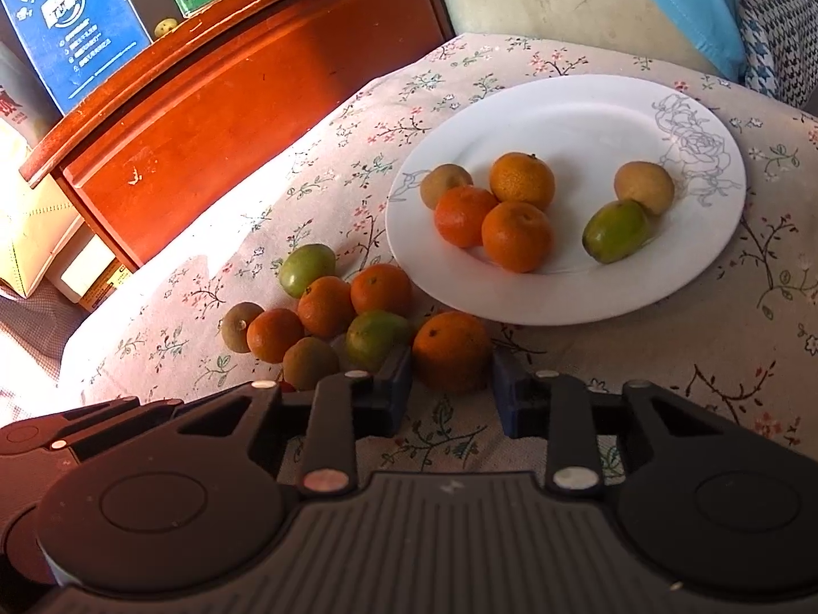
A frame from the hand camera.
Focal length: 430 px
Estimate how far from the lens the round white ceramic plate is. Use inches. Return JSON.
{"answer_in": 10}

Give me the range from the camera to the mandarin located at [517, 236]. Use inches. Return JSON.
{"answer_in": 7}

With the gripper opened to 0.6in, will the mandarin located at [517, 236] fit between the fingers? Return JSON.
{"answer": false}

